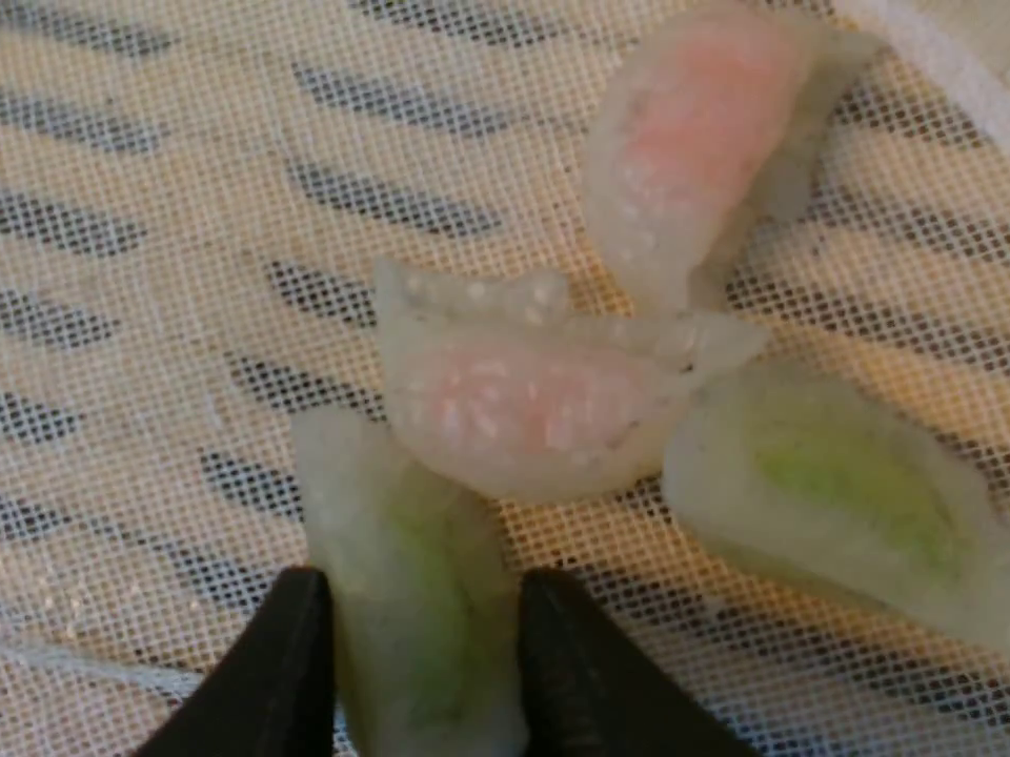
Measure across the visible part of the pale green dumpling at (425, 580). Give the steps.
Real size ≈ 2.2 cm
Endpoints: (330, 594), (511, 568)
Size in the image = sqrt((511 - 330)^2 + (594 - 568)^2) = 183 px
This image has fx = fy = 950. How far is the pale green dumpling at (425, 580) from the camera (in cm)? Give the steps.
Depth = focal length * real size / size in the image = 950 * 2.2 / 183 = 11.4 cm
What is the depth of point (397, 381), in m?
0.12
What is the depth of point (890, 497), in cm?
10.3
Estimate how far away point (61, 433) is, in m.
0.13
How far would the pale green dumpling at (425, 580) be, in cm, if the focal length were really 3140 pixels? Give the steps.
Depth = focal length * real size / size in the image = 3140 * 2.2 / 183 = 37.7 cm
